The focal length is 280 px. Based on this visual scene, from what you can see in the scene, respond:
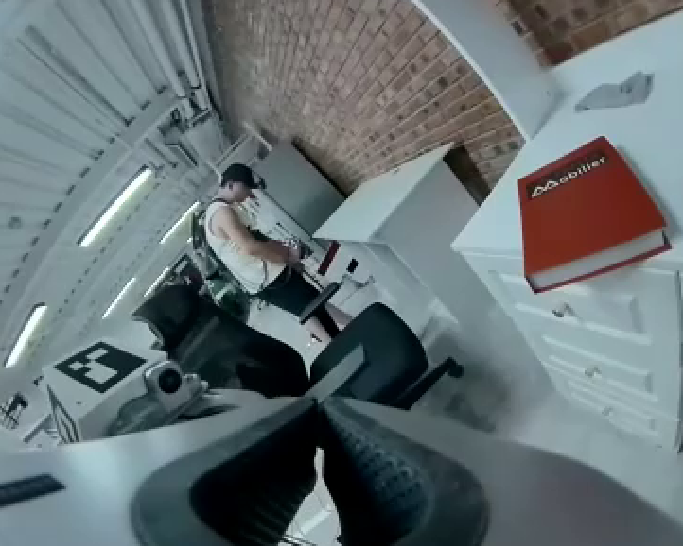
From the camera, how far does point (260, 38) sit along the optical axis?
4.736 feet

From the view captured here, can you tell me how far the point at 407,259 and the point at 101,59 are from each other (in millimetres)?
2650

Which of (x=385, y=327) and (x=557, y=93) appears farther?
(x=385, y=327)

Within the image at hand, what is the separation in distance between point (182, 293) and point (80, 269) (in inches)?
154.53

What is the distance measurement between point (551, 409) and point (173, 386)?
3.662ft

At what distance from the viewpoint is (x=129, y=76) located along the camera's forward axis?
184.9cm

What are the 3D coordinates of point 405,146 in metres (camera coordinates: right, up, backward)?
(0.361, 0.697, -1.481)

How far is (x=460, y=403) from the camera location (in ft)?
3.672

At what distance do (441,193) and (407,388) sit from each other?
0.816 meters

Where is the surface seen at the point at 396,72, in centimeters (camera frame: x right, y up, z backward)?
(24.9, 87.0, -107.8)

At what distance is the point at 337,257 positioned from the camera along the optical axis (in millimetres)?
1994

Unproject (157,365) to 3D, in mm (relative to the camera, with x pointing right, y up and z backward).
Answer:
(-134, -70, -183)

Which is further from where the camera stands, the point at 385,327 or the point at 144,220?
the point at 144,220

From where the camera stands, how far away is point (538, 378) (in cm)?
92.5

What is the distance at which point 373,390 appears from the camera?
33.15 inches

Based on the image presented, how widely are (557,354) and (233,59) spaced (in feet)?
8.879

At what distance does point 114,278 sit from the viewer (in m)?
3.734

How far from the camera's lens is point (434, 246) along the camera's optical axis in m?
1.206

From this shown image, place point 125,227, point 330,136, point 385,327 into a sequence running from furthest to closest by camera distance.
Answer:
1. point 125,227
2. point 330,136
3. point 385,327

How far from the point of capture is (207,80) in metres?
2.435

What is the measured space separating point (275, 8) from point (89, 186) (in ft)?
8.778

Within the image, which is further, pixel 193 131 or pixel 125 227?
pixel 125 227

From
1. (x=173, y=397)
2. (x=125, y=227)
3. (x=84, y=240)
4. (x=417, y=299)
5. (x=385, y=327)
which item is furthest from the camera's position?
(x=125, y=227)
